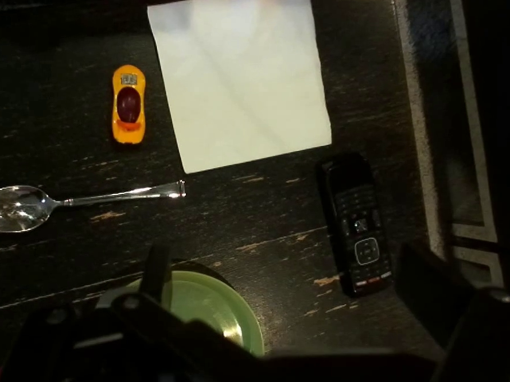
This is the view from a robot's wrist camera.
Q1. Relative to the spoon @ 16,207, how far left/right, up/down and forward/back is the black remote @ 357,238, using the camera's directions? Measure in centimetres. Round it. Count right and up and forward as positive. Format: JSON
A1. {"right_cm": 33, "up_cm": -3, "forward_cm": 5}

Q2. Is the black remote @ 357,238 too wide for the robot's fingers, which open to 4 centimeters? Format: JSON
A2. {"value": true}

